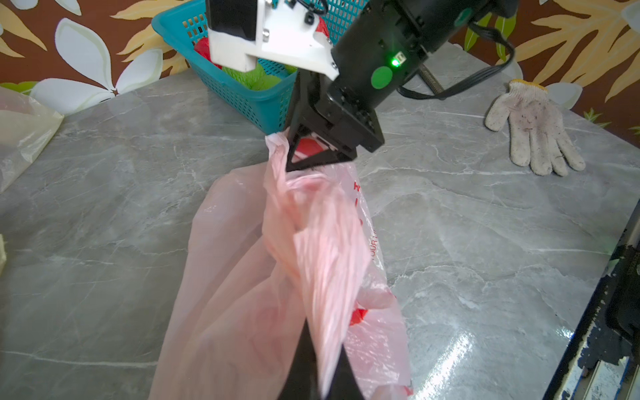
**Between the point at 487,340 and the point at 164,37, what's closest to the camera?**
the point at 487,340

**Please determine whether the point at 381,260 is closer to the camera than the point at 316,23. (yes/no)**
no

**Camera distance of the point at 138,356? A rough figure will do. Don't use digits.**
twenty-three centimetres

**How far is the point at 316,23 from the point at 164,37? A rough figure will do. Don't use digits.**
twenty-nine centimetres

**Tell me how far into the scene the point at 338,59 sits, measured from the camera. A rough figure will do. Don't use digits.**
seventeen centimetres

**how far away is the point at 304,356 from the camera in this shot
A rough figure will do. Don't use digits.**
seven centimetres

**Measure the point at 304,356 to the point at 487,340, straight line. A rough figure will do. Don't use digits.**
twenty-nine centimetres

